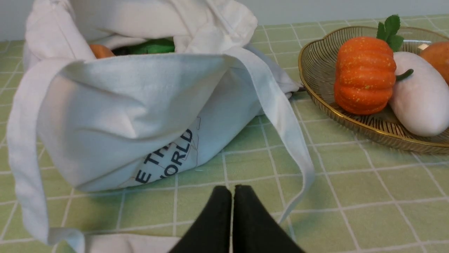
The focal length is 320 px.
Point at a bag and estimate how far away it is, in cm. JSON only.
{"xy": [133, 116], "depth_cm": 22.6}
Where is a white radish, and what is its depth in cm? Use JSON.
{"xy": [418, 102], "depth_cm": 31.0}
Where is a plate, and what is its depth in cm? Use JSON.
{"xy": [406, 141], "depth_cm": 27.9}
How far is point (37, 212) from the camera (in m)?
0.201
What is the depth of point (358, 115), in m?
0.353
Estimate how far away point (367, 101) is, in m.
0.322
